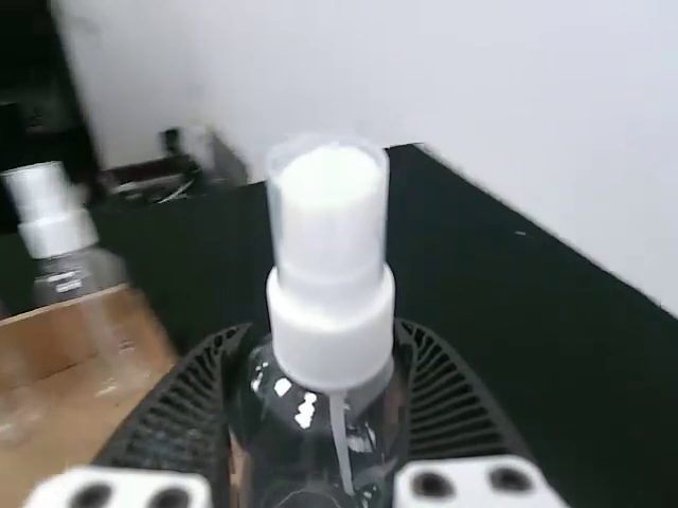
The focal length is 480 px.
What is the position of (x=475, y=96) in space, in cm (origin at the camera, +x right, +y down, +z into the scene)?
(14.8, -15.9, 50.4)

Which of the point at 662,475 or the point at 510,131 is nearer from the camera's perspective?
the point at 662,475

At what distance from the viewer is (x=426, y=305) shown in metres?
0.340

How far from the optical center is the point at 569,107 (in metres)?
0.420

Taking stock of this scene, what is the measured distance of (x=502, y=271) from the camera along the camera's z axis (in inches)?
14.44

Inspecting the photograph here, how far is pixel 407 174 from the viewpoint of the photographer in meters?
0.457

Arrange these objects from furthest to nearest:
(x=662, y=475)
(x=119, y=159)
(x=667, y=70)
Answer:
(x=119, y=159)
(x=667, y=70)
(x=662, y=475)

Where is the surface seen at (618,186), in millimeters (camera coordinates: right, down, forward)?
(242, -53, 410)

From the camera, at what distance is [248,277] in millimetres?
350

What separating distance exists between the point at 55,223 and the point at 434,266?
252mm

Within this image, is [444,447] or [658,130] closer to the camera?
[444,447]

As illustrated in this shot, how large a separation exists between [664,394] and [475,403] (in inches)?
10.96

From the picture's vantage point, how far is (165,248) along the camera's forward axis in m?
0.371

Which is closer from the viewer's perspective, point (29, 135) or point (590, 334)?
point (590, 334)

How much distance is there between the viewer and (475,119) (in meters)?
0.513

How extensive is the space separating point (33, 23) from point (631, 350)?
1524 millimetres

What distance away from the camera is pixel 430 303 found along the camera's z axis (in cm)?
34.1

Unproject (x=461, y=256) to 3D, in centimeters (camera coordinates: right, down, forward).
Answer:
(10.0, 0.6, 37.6)

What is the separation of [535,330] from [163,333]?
24.7 centimetres

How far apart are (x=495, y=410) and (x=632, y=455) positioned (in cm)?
24.1

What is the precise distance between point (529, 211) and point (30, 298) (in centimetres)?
44.6

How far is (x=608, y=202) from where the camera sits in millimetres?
420

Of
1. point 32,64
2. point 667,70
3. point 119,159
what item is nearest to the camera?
point 667,70
